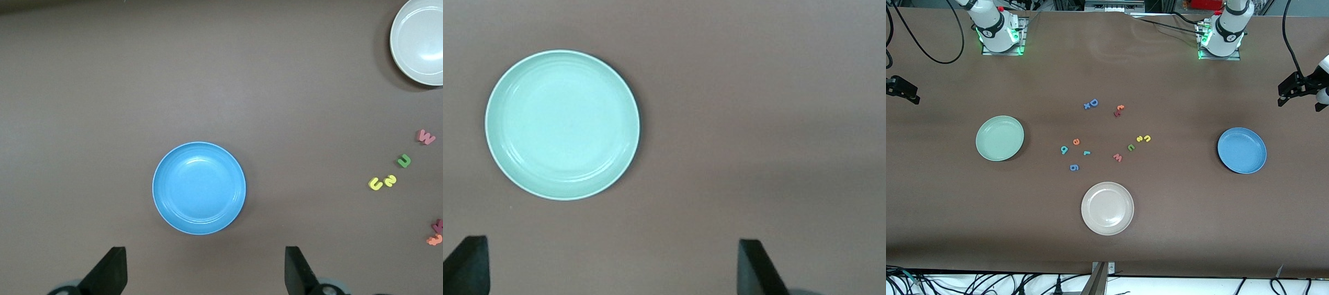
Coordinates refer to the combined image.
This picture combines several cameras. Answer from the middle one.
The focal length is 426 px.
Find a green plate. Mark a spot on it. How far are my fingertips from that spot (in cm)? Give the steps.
Where the fingertips would meet: at (617, 248), depth ≈ 16.4 cm
Green plate: at (563, 125), depth ≈ 56.6 cm
Forward = object depth - fingertip depth = 56.6 - 16.4 = 40.2 cm
Right of the fingertips ≈ -9.9 cm
Down from the fingertips ≈ -1.7 cm
Straight-line distance = sqrt(forward^2 + right^2 + down^2) = sqrt(40.2^2 + (-9.9)^2 + (-1.7)^2) = 41.4 cm
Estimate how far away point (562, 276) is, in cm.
60.8
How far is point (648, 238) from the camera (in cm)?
59.9
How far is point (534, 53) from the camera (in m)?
0.558
